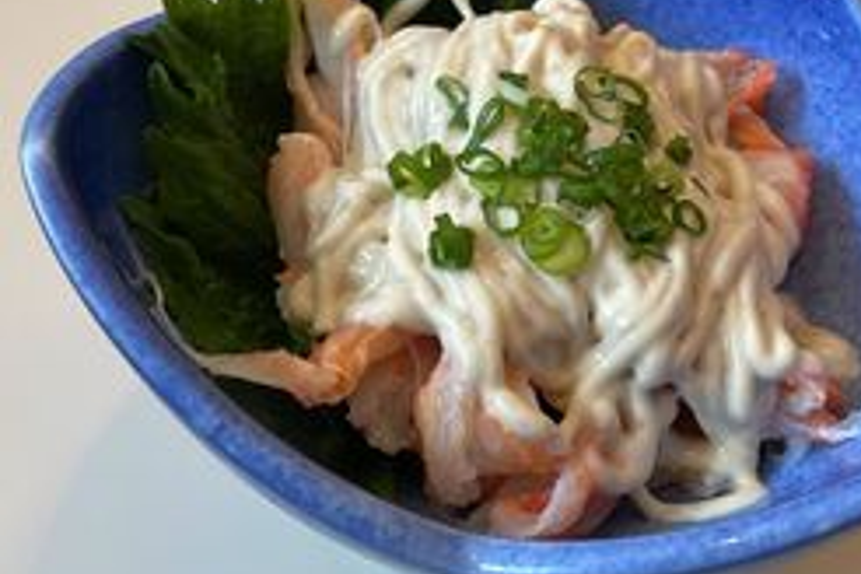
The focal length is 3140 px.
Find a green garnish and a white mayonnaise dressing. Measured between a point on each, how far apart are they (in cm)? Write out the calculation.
Green garnish: at (246, 54), depth ~ 39.6 cm
White mayonnaise dressing: at (593, 327), depth ~ 37.2 cm
Offset in the image plane ~ 5.4 cm
Depth offset = 39.6 - 37.2 = 2.4 cm
Distance = sqrt(offset in the image plane**2 + depth offset**2) = sqrt(5.4**2 + 2.4**2) = 5.9 cm
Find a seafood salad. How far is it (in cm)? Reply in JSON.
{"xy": [477, 211], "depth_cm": 37.5}
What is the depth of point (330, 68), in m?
0.400
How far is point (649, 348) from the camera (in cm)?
36.9
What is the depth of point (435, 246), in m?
0.369
